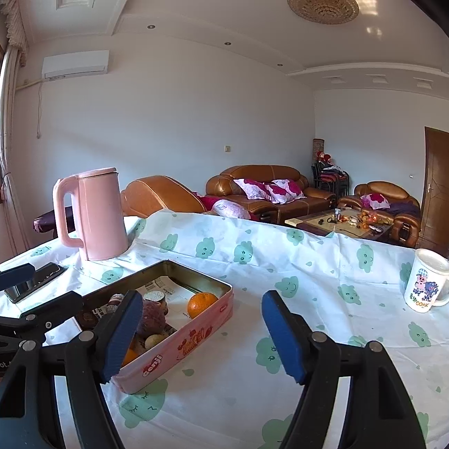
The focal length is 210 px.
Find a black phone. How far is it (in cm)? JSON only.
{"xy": [51, 270], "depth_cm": 40.0}
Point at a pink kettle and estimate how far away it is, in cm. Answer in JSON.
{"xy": [101, 239], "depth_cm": 46.7}
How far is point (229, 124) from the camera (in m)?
2.78
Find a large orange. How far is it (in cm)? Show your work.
Position in the image: (199, 301)
Edge pixels: (187, 311), (211, 293)
Size in the image = √((211 − 187)² + (311 − 293)²) = 30 px
Physical size ≈ 4.2 cm
Depth = focal length × physical size / size in the image = 210 × 4.2 / 30 = 29.4 cm
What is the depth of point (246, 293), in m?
0.34
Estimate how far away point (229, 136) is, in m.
2.84
